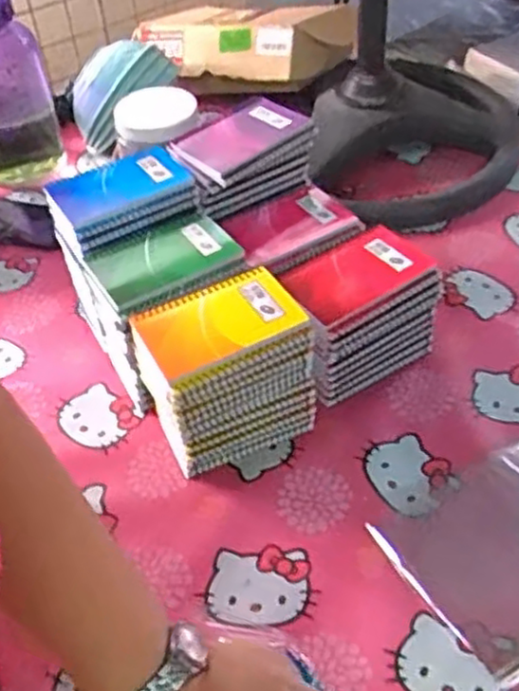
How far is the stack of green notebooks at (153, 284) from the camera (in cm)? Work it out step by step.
Edges: (223, 229), (121, 383)
Actual size: about 18.6 cm
Size in pixels = sqrt((223 - 121)^2 + (383 - 229)^2) = 185 px
Focal length: about 700 px
Distance from the camera = focal length * actual size / size in pixels = 700 * 18.6 / 185 = 70.4 cm
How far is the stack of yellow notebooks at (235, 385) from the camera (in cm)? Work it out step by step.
Edges: (147, 391), (313, 324)
Actual size: about 16.3 cm
Size in pixels = sqrt((313 - 147)^2 + (391 - 324)^2) = 179 px
Distance from the camera = focal length * actual size / size in pixels = 700 * 16.3 / 179 = 63.7 cm
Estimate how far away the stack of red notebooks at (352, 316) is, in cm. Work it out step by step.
Edges: (315, 344), (441, 278)
Actual size: about 14.1 cm
Size in pixels = sqrt((441 - 315)^2 + (344 - 278)^2) = 142 px
Distance from the camera = focal length * actual size / size in pixels = 700 * 14.1 / 142 = 69.5 cm
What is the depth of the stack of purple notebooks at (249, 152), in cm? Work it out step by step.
Edges: (197, 186), (312, 121)
Actual size: about 14.4 cm
Size in pixels = sqrt((312 - 197)^2 + (186 - 121)^2) = 132 px
Distance from the camera = focal length * actual size / size in pixels = 700 * 14.4 / 132 = 76.4 cm
